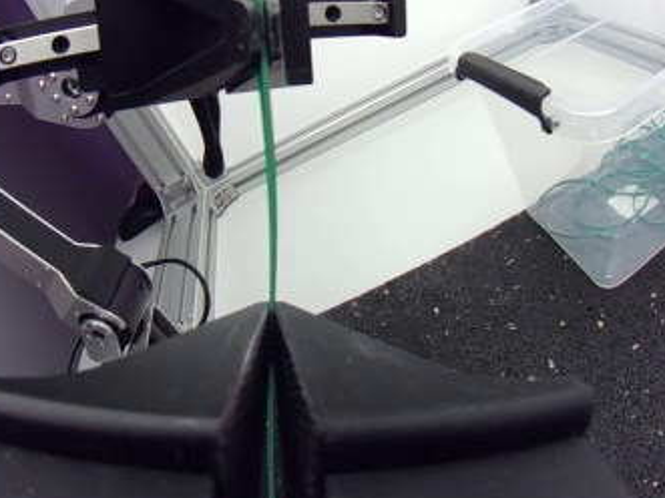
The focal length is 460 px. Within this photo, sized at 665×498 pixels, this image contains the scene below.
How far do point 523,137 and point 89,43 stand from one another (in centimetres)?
30.2

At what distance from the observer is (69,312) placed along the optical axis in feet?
1.131

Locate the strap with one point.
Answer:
(266,155)

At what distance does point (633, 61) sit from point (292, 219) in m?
0.471

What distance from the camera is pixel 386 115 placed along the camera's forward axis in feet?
2.354

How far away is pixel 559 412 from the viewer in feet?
0.138

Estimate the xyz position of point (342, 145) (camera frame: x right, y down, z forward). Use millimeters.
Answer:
(17, -164, 717)

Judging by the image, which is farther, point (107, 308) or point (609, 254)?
point (107, 308)

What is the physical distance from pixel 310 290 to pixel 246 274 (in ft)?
0.382

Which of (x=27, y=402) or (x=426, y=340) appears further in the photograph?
(x=426, y=340)

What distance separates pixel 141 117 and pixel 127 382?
2.220 feet

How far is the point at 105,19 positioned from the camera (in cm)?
11.3

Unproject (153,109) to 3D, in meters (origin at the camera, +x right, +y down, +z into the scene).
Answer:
(-0.271, -0.210, 0.634)

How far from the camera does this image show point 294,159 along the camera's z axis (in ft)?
2.402

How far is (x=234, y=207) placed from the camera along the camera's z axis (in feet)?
2.352

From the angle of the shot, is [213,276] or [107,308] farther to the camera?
[213,276]

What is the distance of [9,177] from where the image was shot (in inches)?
46.58

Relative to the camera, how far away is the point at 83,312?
0.343 m
